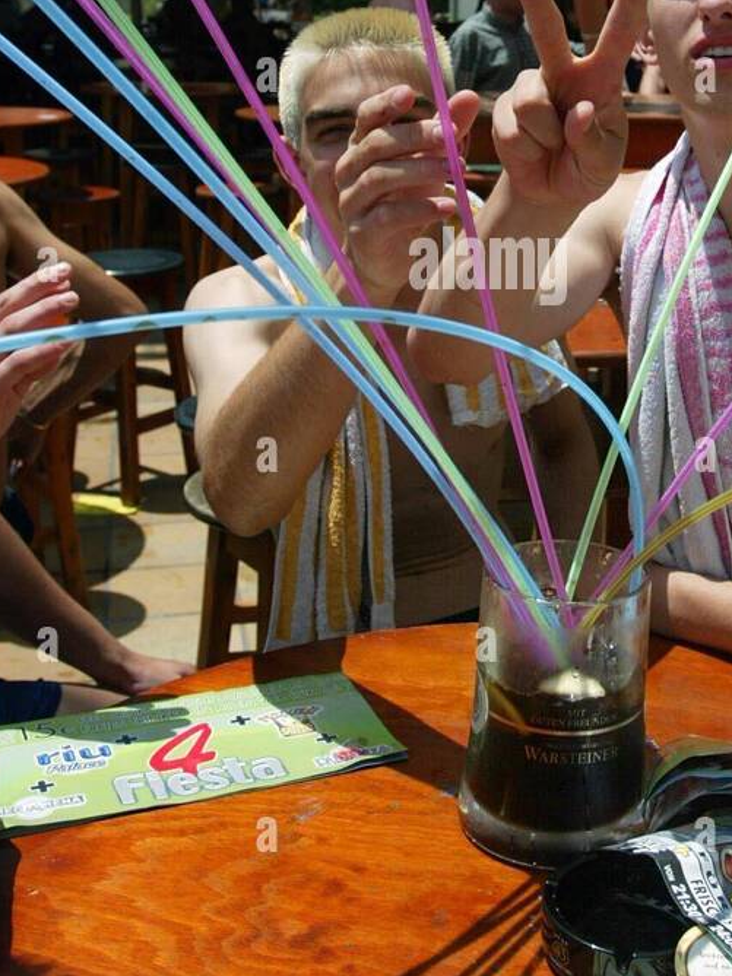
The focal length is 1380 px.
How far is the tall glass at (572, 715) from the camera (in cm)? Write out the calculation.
Edge pixels: (597, 547), (560, 862)
Physical span ≈ 22.4 cm
Span in pixels = √((597 - 560)² + (862 - 547)²) = 317 px
Depth = focal length × physical span / span in pixels = 1380 × 22.4 / 317 = 97.5 cm
